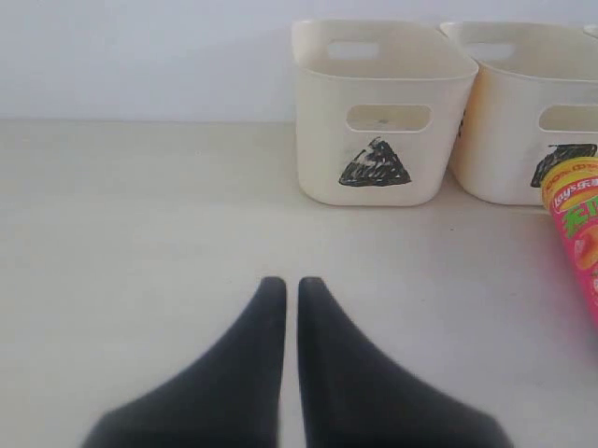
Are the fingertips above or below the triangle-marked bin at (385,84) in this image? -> In the image, the fingertips are below the triangle-marked bin at (385,84).
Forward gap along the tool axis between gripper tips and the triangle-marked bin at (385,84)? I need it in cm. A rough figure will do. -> Approximately 30 centimetres.
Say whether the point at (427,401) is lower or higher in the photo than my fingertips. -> The point at (427,401) is lower in the photo.
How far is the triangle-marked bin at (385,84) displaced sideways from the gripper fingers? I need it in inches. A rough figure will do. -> Just about 3 inches to the right.
